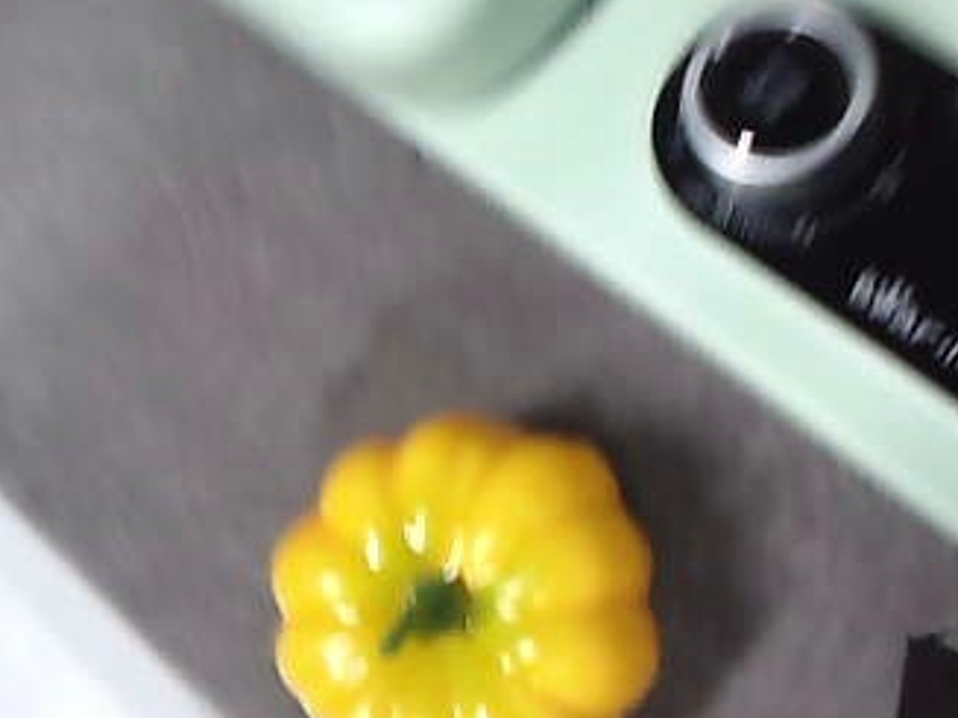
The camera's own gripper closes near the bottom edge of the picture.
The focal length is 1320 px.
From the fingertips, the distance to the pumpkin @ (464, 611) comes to 14.5 cm.
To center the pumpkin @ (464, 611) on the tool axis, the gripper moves 0.4 cm to the right and 7.0 cm down.
